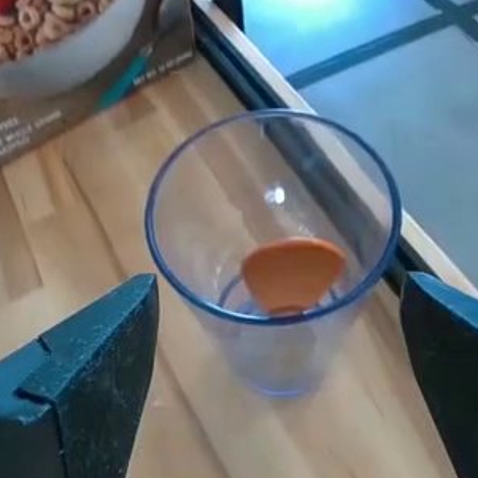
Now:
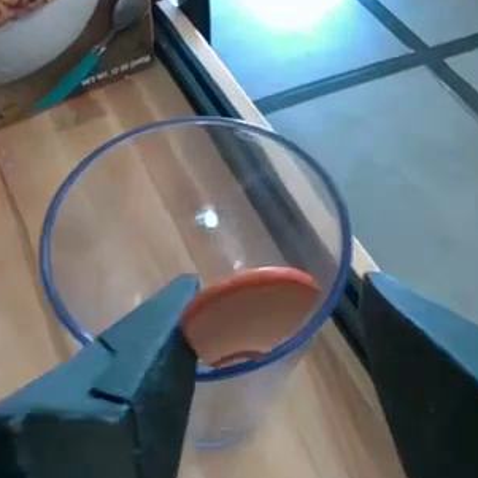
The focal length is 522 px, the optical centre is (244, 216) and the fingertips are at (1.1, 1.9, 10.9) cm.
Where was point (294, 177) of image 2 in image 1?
[342, 157]
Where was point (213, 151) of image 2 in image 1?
[265, 140]
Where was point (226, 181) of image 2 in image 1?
[278, 166]
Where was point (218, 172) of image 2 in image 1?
[270, 158]
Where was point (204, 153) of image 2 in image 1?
[256, 142]
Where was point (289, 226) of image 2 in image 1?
[346, 200]
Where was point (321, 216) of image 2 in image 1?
[371, 193]
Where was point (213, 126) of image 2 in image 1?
[264, 119]
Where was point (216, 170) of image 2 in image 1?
[269, 156]
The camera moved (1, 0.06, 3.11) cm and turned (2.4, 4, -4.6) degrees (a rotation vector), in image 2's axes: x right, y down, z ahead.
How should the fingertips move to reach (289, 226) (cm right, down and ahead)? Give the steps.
Same point in image 1: (346, 200)
Lens distortion: small
Corrected for the turn = (346, 200) rotated by (-2.4, -4, 4.6) degrees = (309, 229)
Parallax in x = 309 - 289 = 20 px
Pixels from centre = 309 - 244 = 65 px
Depth = (focal length × move right - pixels from centre × move ahead) / parallax = (522 × 1 - 65 × 3.11) / 20 = (522 - 202.15) / 20 = 319.85 / 20 = 16.0 cm
Right of the camera = (x - centre x) × depth / focal length = (289 - 244) × 16.0 / 522 = 1.4 cm
Down from the camera = (y - centre y) × depth / focal length = (226 - 216) × 16.0 / 522 = 0.3 cm
From the fingertips = (right, down, depth) - fingertips = (1.4, 0.3, 16.0) - (1.1, 1.9, 10.9) = (0.3, -1.6, 5.1) cm
Between the fingers? no
